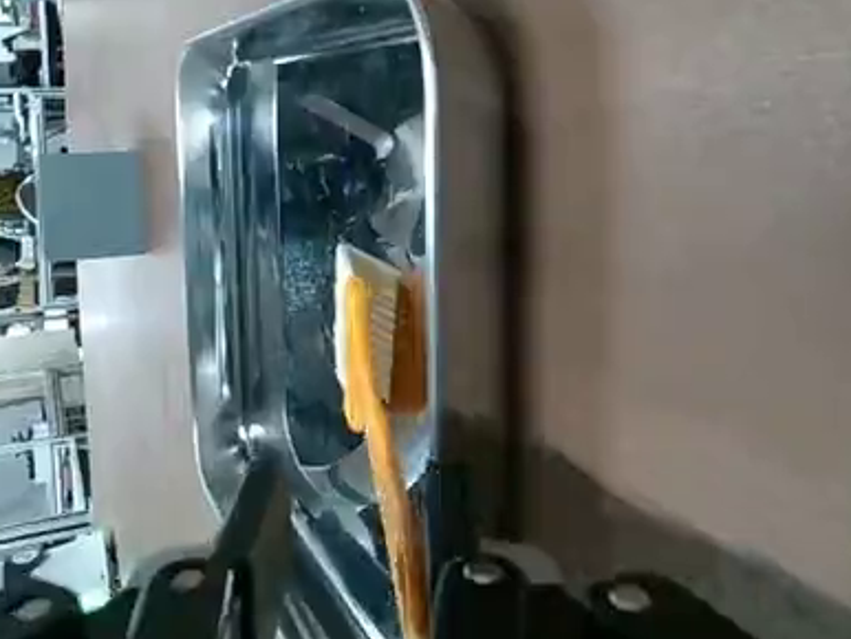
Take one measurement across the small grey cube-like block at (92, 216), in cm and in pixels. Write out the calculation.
True size ≈ 8.6 cm
Edges: (87, 154), (96, 257)
Size in pixels = sqrt((96 - 87)^2 + (257 - 154)^2) = 103 px
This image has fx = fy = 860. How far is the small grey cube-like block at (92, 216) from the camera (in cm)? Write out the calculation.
Distance from the camera = focal length * true size / size in pixels = 860 * 8.6 / 103 = 71.8 cm
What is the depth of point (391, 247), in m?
0.232
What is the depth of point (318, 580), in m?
0.300
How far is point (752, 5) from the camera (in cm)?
11.5
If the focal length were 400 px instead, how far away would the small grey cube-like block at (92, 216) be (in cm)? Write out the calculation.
Distance from the camera = focal length * true size / size in pixels = 400 * 8.6 / 103 = 33.4 cm
